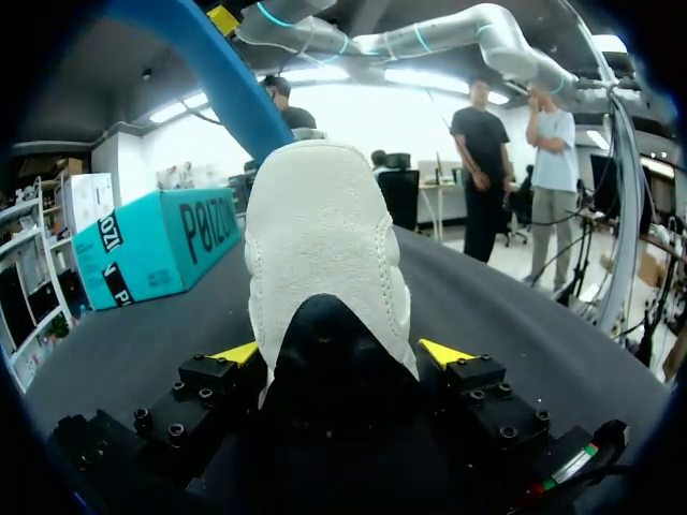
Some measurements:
the depth at the point at (527, 240)?
=> It's about 236.7 centimeters away.
what depth is the point at (444, 82) at
=> Close to 249.7 centimeters.
Need depth of the point at (198, 203) from the camera.
=> I'd say 36.0 centimeters.
